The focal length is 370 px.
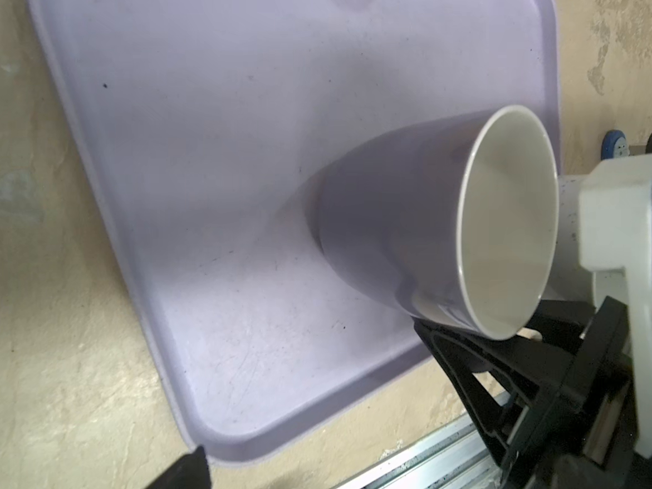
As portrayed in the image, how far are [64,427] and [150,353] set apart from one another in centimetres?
4.3

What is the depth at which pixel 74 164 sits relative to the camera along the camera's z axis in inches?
6.39

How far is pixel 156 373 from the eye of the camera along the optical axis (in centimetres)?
17.9

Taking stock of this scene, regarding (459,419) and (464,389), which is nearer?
(464,389)

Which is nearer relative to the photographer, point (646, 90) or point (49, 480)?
point (49, 480)

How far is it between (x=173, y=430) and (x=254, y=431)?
3.7 centimetres

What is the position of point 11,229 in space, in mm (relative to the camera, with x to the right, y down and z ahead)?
(-112, -4, 156)

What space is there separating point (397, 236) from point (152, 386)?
4.99 inches

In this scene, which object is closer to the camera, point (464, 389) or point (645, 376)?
point (645, 376)

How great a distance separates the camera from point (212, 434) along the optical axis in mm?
189

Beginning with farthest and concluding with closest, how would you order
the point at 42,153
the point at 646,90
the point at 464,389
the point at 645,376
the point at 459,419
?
the point at 646,90, the point at 459,419, the point at 464,389, the point at 42,153, the point at 645,376

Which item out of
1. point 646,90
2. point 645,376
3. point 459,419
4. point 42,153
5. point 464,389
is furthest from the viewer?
point 646,90

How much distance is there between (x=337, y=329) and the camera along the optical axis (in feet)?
0.71

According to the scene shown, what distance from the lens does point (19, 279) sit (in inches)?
6.22

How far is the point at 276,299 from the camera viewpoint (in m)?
0.20

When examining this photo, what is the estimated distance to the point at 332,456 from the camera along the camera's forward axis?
0.22 metres

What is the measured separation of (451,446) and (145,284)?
237 mm

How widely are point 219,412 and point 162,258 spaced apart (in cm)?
7.5

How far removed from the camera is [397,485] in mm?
248

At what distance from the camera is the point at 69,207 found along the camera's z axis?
0.16m

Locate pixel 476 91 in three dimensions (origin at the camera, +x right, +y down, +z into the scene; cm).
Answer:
(10.3, -9.8, 24.8)

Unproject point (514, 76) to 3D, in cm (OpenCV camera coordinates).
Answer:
(13.9, -11.5, 26.3)

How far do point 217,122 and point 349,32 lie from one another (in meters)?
0.09
